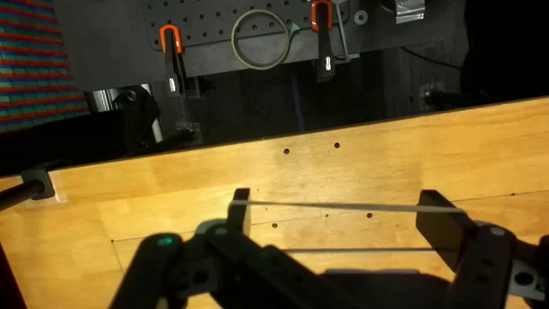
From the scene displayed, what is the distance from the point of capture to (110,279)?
606 mm

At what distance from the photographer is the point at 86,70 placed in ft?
1.963

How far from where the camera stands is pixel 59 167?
58.2 centimetres

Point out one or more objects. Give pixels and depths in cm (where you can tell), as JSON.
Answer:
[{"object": "thin pale rubber band", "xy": [342, 207]}, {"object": "tape roll", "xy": [261, 39], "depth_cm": 55.2}]

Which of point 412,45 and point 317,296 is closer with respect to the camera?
point 317,296

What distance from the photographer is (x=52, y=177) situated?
555 millimetres

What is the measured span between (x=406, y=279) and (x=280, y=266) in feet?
0.125

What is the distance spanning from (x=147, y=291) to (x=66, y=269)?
667 mm

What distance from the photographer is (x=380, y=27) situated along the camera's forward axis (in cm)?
51.5

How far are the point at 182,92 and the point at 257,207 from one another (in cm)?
25.9

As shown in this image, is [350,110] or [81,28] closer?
[81,28]

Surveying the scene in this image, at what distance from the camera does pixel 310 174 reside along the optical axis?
0.510m

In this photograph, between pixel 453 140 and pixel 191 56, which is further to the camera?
pixel 191 56

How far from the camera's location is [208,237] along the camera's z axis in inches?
4.42

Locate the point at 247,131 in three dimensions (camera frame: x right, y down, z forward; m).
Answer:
(-0.138, -0.119, 1.550)

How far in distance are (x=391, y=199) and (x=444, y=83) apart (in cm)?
114.3

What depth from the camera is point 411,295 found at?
3.41 inches

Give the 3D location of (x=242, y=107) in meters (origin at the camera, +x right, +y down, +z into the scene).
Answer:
(-0.162, -0.237, 1.519)
